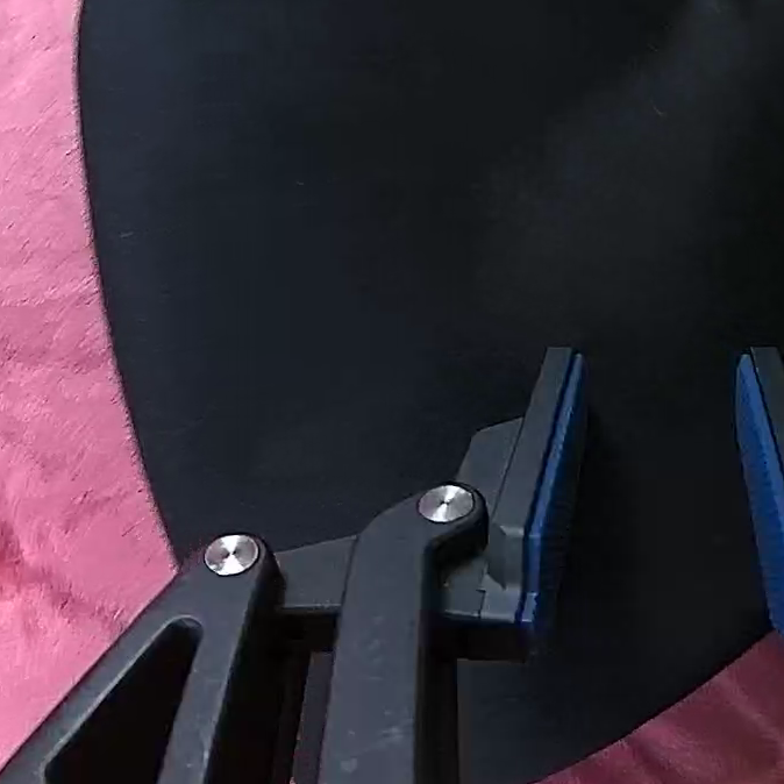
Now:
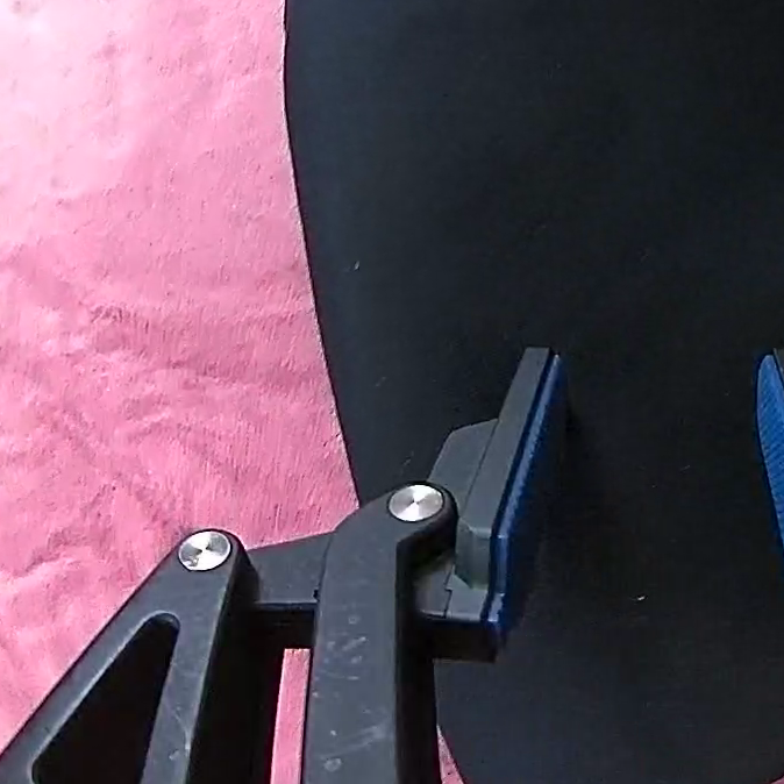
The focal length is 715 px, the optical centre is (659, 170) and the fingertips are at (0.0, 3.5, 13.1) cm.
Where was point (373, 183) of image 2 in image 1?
[165, 153]
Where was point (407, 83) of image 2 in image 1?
[201, 52]
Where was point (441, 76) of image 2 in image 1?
[233, 45]
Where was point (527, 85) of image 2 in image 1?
[316, 54]
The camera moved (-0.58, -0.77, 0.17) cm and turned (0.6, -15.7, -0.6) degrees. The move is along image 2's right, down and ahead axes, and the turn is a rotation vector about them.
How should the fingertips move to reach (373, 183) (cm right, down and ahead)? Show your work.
Same point in image 1: (165, 153)
Lens distortion: too large to triangulate
Estimated depth ≈ 16.9 cm
Right of the camera ≈ -7.2 cm
Down from the camera ≈ 0.3 cm
From the fingertips = (right, down, depth) - fingertips = (-7.2, 0.3, 16.9) - (0.0, 3.5, 13.1) = (-7.2, -3.2, 3.8) cm
If I closed now, would that point be between the fingertips? no
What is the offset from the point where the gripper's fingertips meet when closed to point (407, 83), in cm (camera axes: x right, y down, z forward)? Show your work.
Same point in image 1: (201, 52)
Lens distortion: too large to triangulate
Estimated depth ≈ 18.2 cm
Right of the camera ≈ -6.7 cm
Down from the camera ≈ -2.3 cm
From the fingertips = (right, down, depth) - fingertips = (-6.7, -2.3, 18.2) - (0.0, 3.5, 13.1) = (-6.7, -5.8, 5.1) cm
If I closed now, would that point be between the fingertips? no
